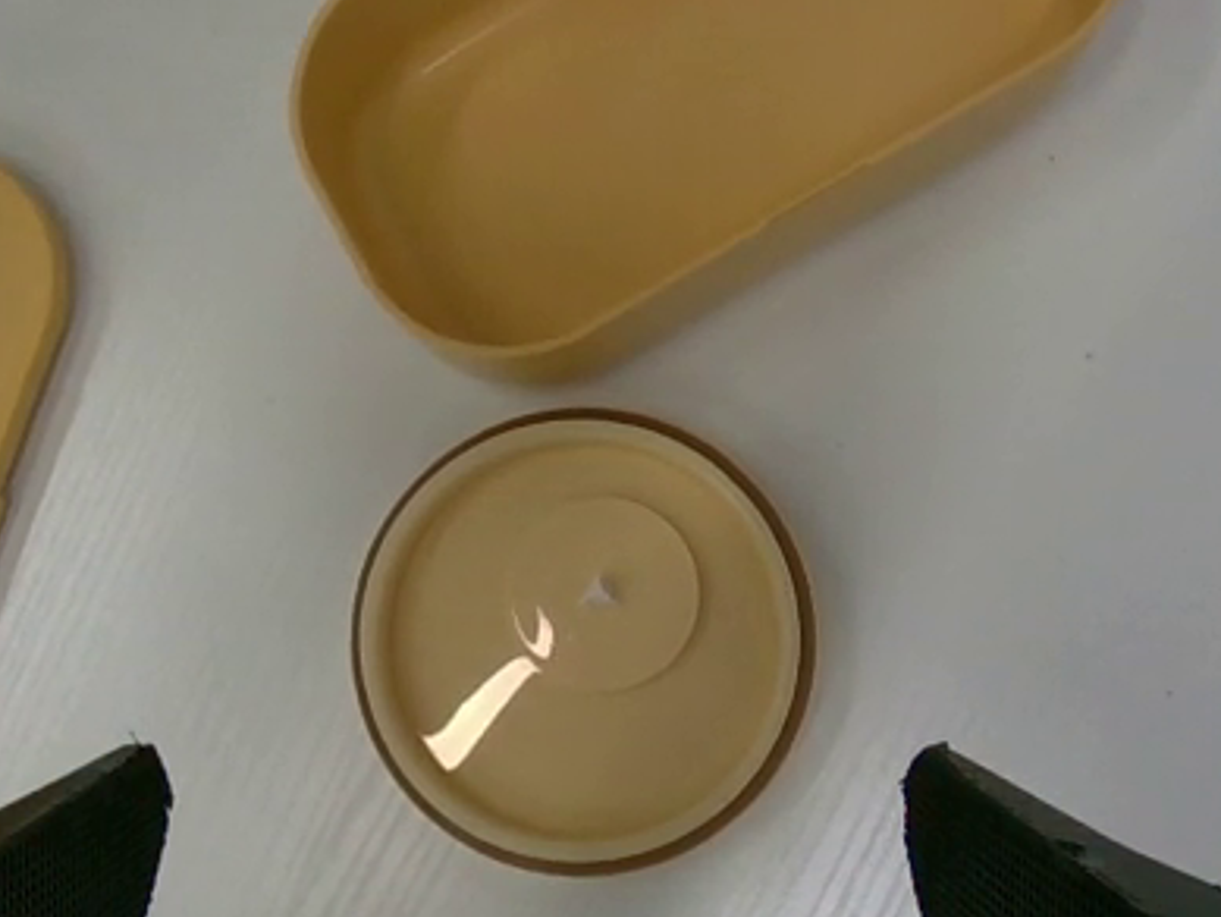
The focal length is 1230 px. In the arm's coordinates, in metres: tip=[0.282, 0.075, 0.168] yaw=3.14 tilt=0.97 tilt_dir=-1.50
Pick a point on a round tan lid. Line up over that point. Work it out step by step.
Round tan lid: pixel (582, 639)
Where the gripper would land: (605, 743)
Offset right in the image ≈ -0.005 m
Offset up in the image ≈ 0.025 m
Image right, in the arm's axes = (cos(yaw), sin(yaw)) = (cos(3.14), sin(3.14)) = (-1.000, 0.002)
Image up, in the arm's axes = (-sin(yaw), cos(yaw)) = (-0.002, -1.000)
Move = offset right × image right + offset up × image up = -0.005 × (-1.000, 0.002) + 0.025 × (-0.002, -1.000) = (0.005, -0.025) m
Target = tip + move = (0.282, 0.075) + (0.005, -0.025) = (0.287, 0.050) m
Length of the move = √(0.005² + (-0.025)²) = 0.025 m
Lined up before the move (within 0.02 m)? 0.025 ≥ 0.02, so no
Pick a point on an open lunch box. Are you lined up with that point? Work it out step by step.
Open lunch box: pixel (717, 73)
Where the gripper would land: (605, 743)
Offset right in the image ≈ 0.029 m
Offset up in the image ≈ 0.168 m
Image right, in the arm's axes = (cos(yaw), sin(yaw)) = (cos(3.14), sin(3.14)) = (-1.000, 0.002)
Image up, in the arm's axes = (-sin(yaw), cos(yaw)) = (-0.002, -1.000)
Move = offset right × image right + offset up × image up = 0.029 × (-1.000, 0.002) + 0.168 × (-0.002, -1.000) = (-0.029, -0.168) m
Target = tip + move = (0.282, 0.075) + (-0.029, -0.168) = (0.253, -0.093) m
Length of the move = √((-0.029)² + (-0.168)²) = 0.170 m
Lined up (within 0.02 m)? 0.170 ≥ 0.02, so no
